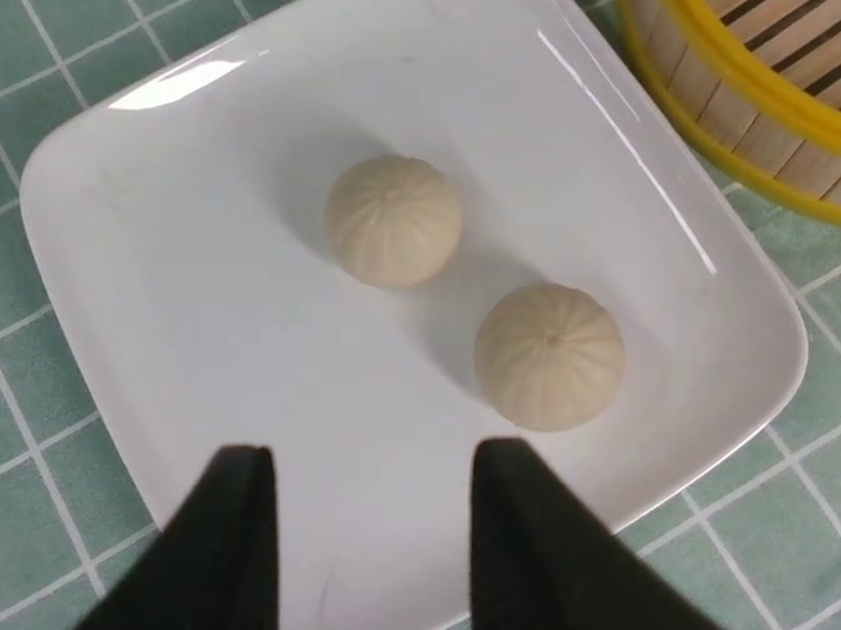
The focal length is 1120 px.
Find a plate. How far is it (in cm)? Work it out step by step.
Pixel: (452, 68)
Edge pixels: (119, 450), (677, 139)
Size in the image = sqrt((677 - 119)^2 + (450 - 139)^2) = 639 px
True size: about 24.5 cm
Distance = focal length * true size / size in the image = 1120 * 24.5 / 639 = 42.9 cm
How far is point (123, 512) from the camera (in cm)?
42.2
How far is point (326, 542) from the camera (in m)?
0.41
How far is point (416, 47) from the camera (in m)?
0.48
